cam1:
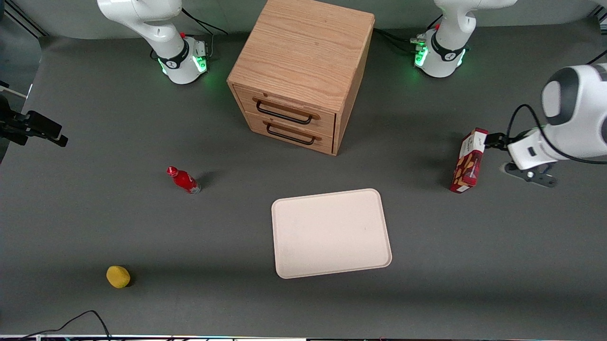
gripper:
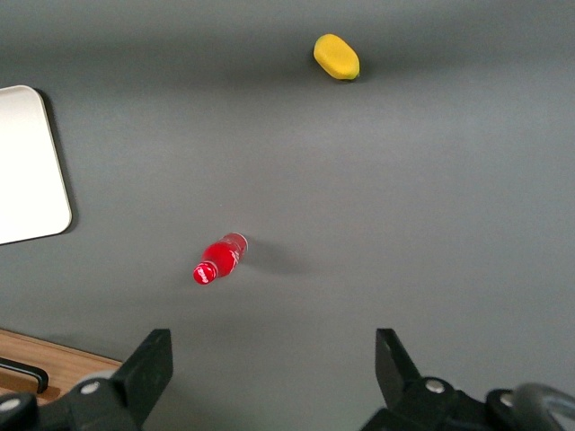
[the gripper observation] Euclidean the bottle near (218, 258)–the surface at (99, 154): 30.5 cm
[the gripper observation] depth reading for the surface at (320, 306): 63.9 cm
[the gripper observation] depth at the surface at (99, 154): 61.5 cm
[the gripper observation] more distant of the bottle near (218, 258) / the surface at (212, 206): the surface at (212, 206)
